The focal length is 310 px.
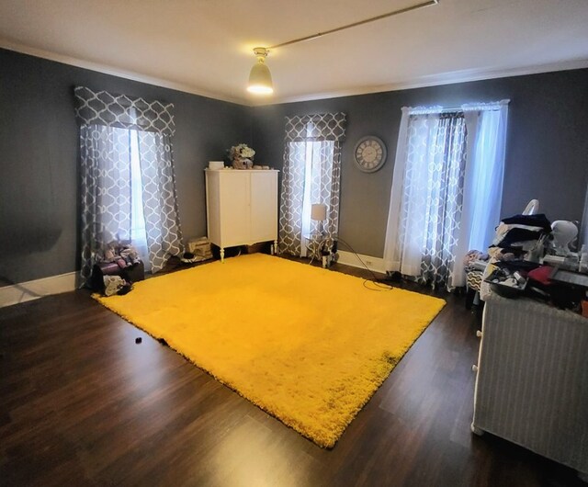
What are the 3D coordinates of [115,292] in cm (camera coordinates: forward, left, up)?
(343, 196, -54)

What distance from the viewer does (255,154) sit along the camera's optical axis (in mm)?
5504

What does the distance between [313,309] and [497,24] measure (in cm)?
271

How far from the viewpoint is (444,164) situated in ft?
12.0

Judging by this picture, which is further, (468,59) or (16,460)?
(468,59)

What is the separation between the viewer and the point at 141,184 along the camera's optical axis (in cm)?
400

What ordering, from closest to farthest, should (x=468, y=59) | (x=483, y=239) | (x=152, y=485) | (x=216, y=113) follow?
1. (x=152, y=485)
2. (x=468, y=59)
3. (x=483, y=239)
4. (x=216, y=113)

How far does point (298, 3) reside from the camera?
77.0 inches

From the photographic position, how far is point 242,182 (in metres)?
4.64

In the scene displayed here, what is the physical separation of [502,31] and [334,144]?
2406mm

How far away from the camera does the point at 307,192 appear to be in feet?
16.2

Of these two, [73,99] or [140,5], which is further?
[73,99]

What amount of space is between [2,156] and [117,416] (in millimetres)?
2810

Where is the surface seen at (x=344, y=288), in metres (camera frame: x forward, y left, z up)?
(3.77, -0.60, -0.54)

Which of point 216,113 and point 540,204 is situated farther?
point 216,113

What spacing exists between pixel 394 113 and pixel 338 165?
991 millimetres

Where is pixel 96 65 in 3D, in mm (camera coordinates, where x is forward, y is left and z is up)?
(3404, 2142, 1933)

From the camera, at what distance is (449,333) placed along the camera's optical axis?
2789 mm

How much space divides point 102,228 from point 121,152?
0.94 meters

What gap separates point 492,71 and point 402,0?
77.9 inches

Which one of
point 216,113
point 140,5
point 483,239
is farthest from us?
point 216,113

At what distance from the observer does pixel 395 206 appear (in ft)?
13.4

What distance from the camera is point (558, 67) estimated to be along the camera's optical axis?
2.98 m
